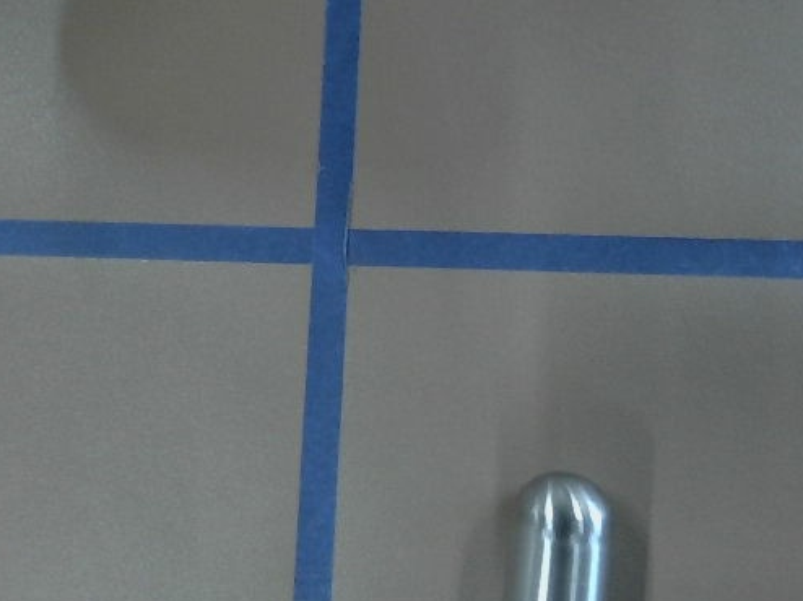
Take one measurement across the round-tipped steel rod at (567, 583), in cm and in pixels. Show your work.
Actual size ≈ 2.2 cm
Edges: (513, 578), (606, 588)
Apparent size = sqrt((606 - 513)^2 + (588 - 578)^2) = 94 px
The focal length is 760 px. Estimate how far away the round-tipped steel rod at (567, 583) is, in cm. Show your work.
Depth = focal length * actual size / apparent size = 760 * 2.2 / 94 = 17.8 cm
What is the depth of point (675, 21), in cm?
19.8
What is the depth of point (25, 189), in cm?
20.8
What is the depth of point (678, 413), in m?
0.191
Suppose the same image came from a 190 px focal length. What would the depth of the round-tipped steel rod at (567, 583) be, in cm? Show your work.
Depth = focal length * actual size / apparent size = 190 * 2.2 / 94 = 4.4 cm
